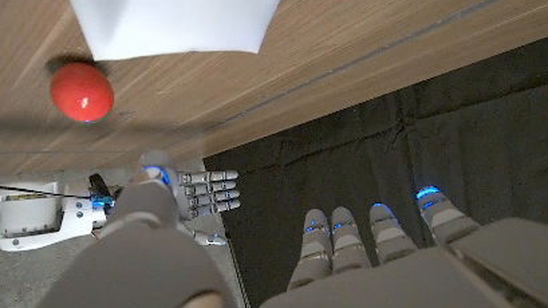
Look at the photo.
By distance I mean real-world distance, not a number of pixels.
the spot at x=328, y=188 to the spot at x=529, y=161 straight line ... 465 millimeters.
the spot at x=381, y=189 depth beyond the spot at x=477, y=145 ... 132 millimeters.
depth of the spot at x=499, y=106 ... 658 millimeters.
the spot at x=487, y=43 distance from lens ... 534 millimeters.
the spot at x=223, y=190 / the spot at x=499, y=106 distance ... 608 millimeters.
